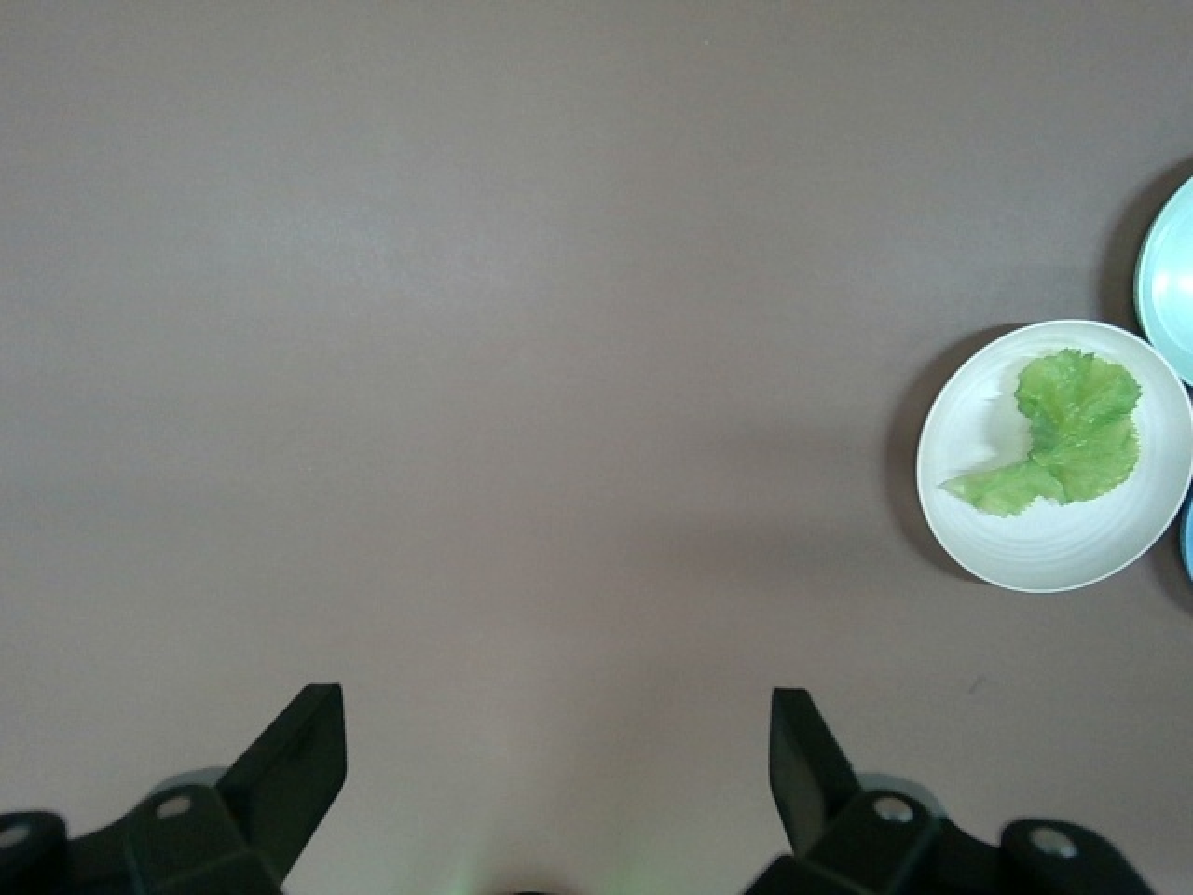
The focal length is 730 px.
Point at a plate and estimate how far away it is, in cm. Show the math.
Position in the image: (1054, 549)
Endpoints: (1055, 321), (1055, 590)
Span in pixels = 590 - 321 = 269 px
True span: about 22.1 cm
Distance = focal length * true span / span in pixels = 730 * 22.1 / 269 = 60.0 cm
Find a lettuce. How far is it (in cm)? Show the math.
Position in the image: (1074, 396)
Endpoints: (1011, 516), (1116, 364)
Span in pixels = sqrt((1116 - 1011)^2 + (516 - 364)^2) = 185 px
True span: about 14.6 cm
Distance = focal length * true span / span in pixels = 730 * 14.6 / 185 = 57.6 cm
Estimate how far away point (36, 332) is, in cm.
60.0
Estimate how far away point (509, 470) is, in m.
0.616
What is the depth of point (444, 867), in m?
0.685
